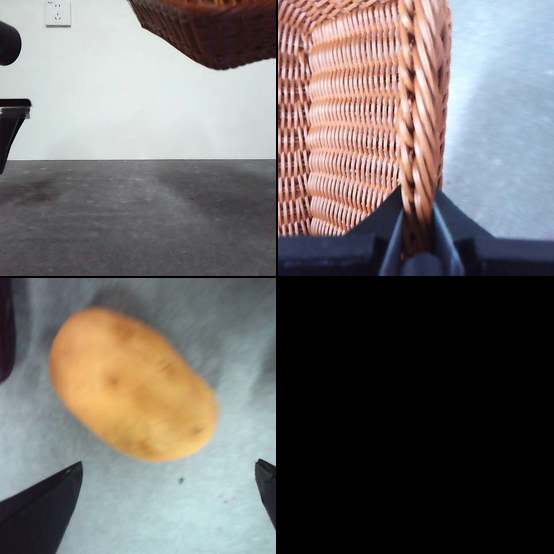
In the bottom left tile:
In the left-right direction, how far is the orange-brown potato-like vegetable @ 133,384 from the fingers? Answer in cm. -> Left: 1.7 centimetres
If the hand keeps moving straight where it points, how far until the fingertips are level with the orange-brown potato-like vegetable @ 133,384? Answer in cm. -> 0.5 centimetres
